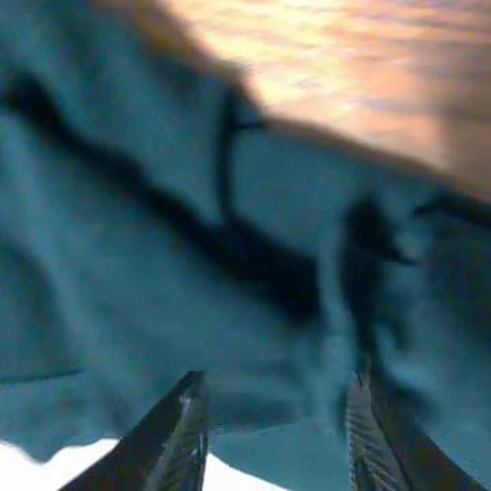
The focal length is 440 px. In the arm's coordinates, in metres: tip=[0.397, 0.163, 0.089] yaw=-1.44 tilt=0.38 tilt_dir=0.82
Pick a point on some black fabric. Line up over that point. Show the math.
Black fabric: at (157, 243)
Spot straight below the gripper: (337, 293)
Error right in the image ≈ -0.062 m
Error up in the image ≈ 0.024 m
Image right, in the arm's axes = (cos(yaw), sin(yaw)) = (cos(-1.44), sin(-1.44)) = (0.130, -0.991)
Image up, in the arm's axes = (-sin(yaw), cos(yaw)) = (0.991, 0.130)
Move = error right × image right + error up × image up = -0.062 × (0.130, -0.991) + 0.024 × (0.991, 0.130) = (0.016, 0.065) m
New position = tip + move = (0.397, 0.163) + (0.016, 0.065) = (0.413, 0.228) m
Length of the move = √(0.016² + 0.065²) = 0.067 m
Lined up already (within 0.02 m)? 0.067 ≥ 0.02, so no
